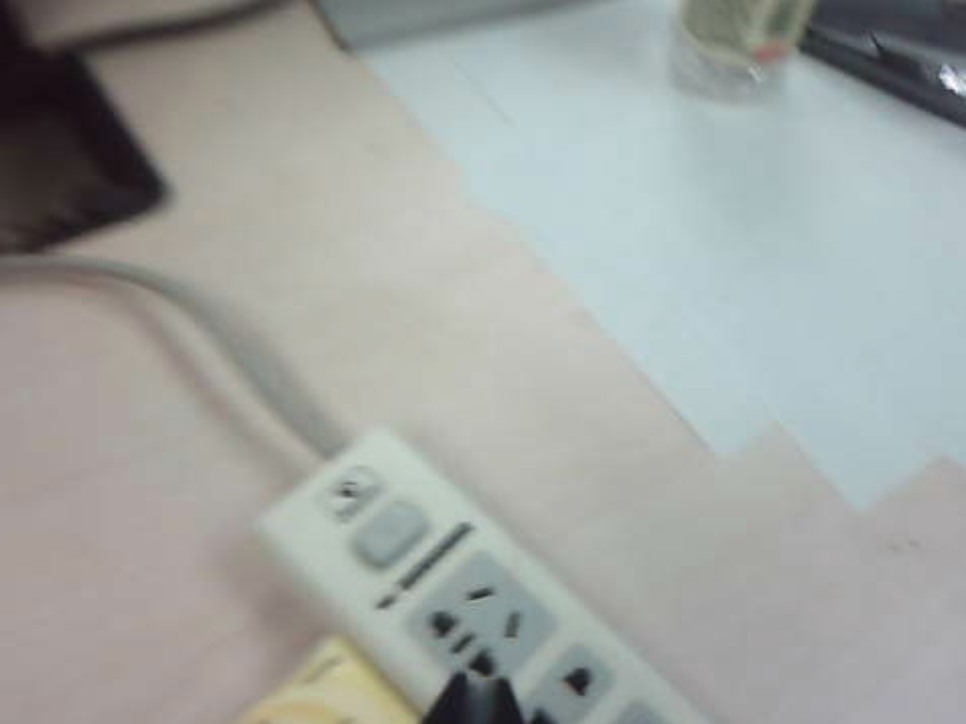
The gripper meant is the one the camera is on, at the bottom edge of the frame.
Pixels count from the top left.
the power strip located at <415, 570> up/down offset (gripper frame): down: 0.125 m
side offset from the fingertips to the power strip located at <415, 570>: left: 0.040 m
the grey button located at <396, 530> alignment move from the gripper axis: left: 0.047 m and down: 0.118 m
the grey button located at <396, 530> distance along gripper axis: 0.157 m
